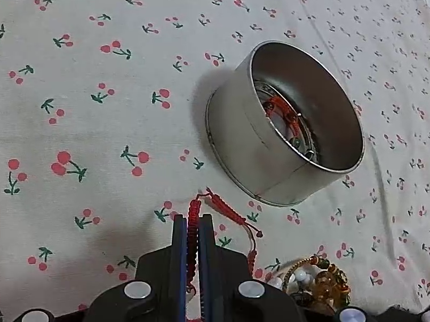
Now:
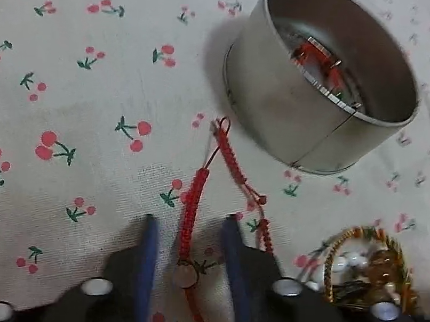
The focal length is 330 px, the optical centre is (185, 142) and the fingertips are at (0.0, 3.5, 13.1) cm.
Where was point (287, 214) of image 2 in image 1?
[249, 236]
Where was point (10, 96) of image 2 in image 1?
[32, 116]
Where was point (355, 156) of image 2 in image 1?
[306, 193]
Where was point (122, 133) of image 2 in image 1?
[126, 159]
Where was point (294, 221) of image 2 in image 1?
[254, 242]
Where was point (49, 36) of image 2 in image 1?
[66, 67]
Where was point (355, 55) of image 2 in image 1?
[314, 110]
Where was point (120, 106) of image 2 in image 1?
[126, 137]
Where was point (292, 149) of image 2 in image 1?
[257, 184]
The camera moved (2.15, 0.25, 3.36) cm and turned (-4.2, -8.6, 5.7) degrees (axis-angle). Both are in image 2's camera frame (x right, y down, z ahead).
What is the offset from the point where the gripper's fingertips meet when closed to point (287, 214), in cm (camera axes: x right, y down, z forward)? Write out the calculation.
Same point in image 1: (249, 236)
Lens distortion: too large to triangulate
Estimated depth ≈ 14.5 cm
Right of the camera ≈ 4.7 cm
Down from the camera ≈ 3.4 cm
Offset = (right, down, depth) - fingertips = (4.7, 3.4, 14.5) - (0.0, 3.5, 13.1) = (4.7, -0.1, 1.4) cm
Between the fingers? maybe
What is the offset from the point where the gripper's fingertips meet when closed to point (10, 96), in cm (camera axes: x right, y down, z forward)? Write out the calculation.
Same point in image 1: (32, 116)
Lens distortion: large, but it mostly cancels out here
Corrected for the turn = (32, 116) rotated by (4.2, 8.6, -5.7) degrees = (85, 106)
Disparity in x = 85 - 10 = 75 px
Pixels from centre = 85 - 185 = -100 px
Depth = (focal length * move right - pixels from centre * move ahead) / disparity = (330 * 2.15 - (-100) * 3.36) / 75 = (709.5 - (-336)) / 75 = 1045.5 / 75 = 13.9 cm
Right of the camera ≈ -8.2 cm
Down from the camera ≈ -2.2 cm
Offset = (right, down, depth) - fingertips = (-8.2, -2.2, 13.9) - (0.0, 3.5, 13.1) = (-8.2, -5.7, 0.8) cm
Between the fingers? no
